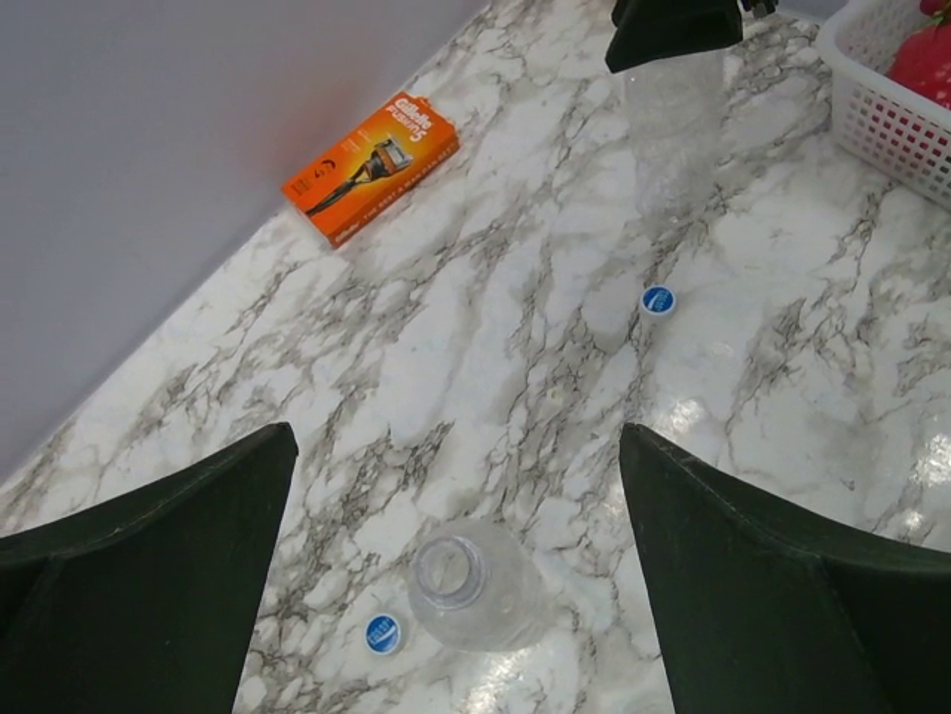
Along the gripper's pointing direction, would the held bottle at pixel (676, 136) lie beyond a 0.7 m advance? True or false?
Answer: False.
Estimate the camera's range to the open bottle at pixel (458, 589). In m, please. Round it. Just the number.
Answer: 0.24
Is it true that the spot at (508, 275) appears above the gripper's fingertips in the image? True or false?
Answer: True.
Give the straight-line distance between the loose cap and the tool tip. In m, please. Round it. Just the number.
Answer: 0.33
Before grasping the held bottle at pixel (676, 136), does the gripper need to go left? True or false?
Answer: False.
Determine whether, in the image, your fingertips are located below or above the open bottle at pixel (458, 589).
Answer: Above.
